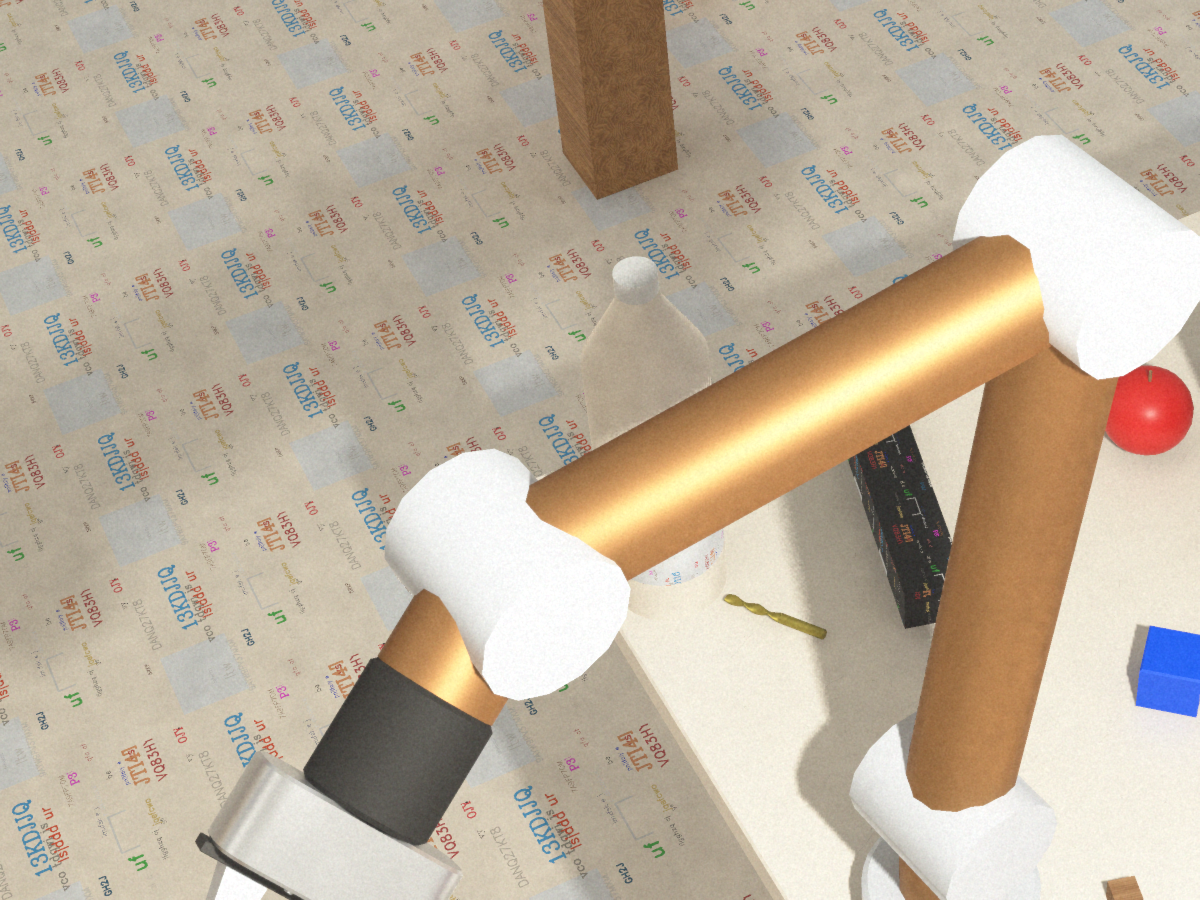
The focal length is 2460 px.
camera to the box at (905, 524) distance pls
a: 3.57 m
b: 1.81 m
b
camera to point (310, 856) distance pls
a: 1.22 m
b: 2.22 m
a
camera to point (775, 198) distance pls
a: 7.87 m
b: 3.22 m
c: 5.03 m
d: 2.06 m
b
